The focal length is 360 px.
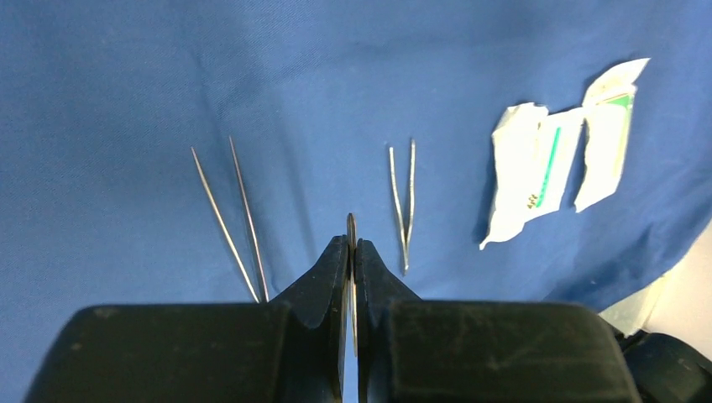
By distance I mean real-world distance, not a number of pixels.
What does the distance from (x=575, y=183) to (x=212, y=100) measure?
0.31 metres

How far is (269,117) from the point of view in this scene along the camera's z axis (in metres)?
0.17

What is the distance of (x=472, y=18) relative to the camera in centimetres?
19.9

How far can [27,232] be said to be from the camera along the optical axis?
0.14 m

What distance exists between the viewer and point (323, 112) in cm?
18.2

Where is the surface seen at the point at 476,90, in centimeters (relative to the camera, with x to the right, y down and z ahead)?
(7.4, -7.0, 22.3)

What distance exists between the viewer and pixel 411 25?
18.4 cm

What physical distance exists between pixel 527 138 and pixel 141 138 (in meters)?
0.24

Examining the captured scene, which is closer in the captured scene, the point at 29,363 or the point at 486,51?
the point at 29,363

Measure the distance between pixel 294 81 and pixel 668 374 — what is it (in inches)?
15.85

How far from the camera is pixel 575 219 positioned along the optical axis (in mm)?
352

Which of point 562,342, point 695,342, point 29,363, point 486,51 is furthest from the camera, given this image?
point 695,342

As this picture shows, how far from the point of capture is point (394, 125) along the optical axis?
205 mm

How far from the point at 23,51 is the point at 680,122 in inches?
20.20

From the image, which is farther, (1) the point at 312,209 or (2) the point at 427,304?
(1) the point at 312,209

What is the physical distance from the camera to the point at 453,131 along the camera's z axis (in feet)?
0.75

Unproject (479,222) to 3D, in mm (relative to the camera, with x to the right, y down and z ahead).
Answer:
(96, 15, 282)

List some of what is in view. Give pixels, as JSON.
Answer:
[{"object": "thin steel instrument", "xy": [351, 227]}]
